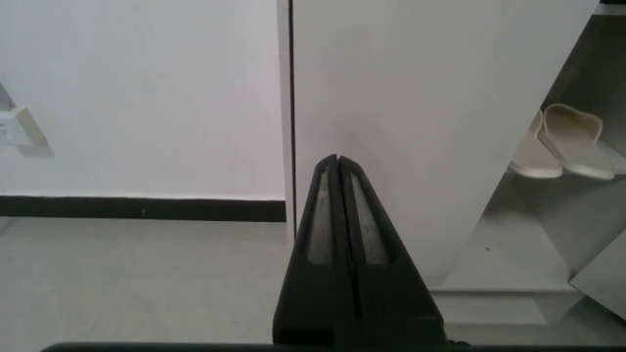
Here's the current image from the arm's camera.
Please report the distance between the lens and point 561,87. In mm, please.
568 mm

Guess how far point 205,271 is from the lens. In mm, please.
700 mm

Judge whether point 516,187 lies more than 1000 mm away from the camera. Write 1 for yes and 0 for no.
0

